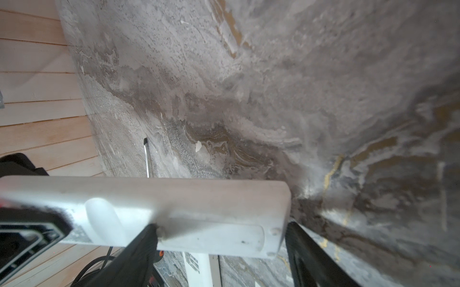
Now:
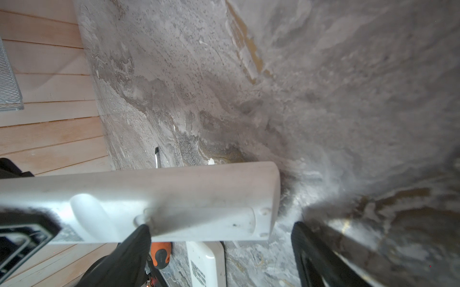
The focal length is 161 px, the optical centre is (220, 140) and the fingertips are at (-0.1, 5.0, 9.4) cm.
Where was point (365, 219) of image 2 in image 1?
[342, 177]
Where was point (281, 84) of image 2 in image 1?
[260, 55]
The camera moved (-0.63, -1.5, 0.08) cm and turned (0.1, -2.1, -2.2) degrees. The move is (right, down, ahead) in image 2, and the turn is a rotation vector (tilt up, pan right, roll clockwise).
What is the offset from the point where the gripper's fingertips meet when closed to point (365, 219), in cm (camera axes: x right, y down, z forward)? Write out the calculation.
Same point in image 1: (342, 177)
Lens distortion: small, but non-square pixels can throw off triangulation
Estimated depth ≈ 7.5 cm
Right of the camera ≈ 6.8 cm
Down from the camera ≈ 3.4 cm
Offset = (right, down, depth) - fingertips = (6.8, 3.4, 7.5) - (-0.1, 5.0, 9.4) = (6.9, -1.6, -1.9) cm
If I closed now, would that point be between the fingertips? no
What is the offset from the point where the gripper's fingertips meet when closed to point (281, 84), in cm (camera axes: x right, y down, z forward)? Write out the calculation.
Same point in image 1: (260, 55)
Lens distortion: small
Corrected for the turn = (260, 55) rotated by (-0.1, 2.1, 2.2) degrees = (270, 56)
Parallax in y = 56 - 84 = -28 px
Pixels from centre = 56 - 140 = -84 px
Depth = (focal length × move down - pixels from centre × move ahead) / parallax = (161 × (-1.5) - (-84) × 0.08) / (-28) = (-241.5 - (-6.72)) / (-28) = -234.78 / (-28) = 8.4 cm
Right of the camera = (x - centre x) × depth / focal length = (281 - 220) × 8.4 / 161 = 3.2 cm
Down from the camera = (y - centre y) × depth / focal length = (84 - 140) × 8.4 / 161 = -2.9 cm
Offset = (right, down, depth) - fingertips = (3.2, -2.9, 8.4) - (-0.1, 5.0, 9.4) = (3.3, -7.9, -1.0) cm
If I closed now, would that point be between the fingertips? no
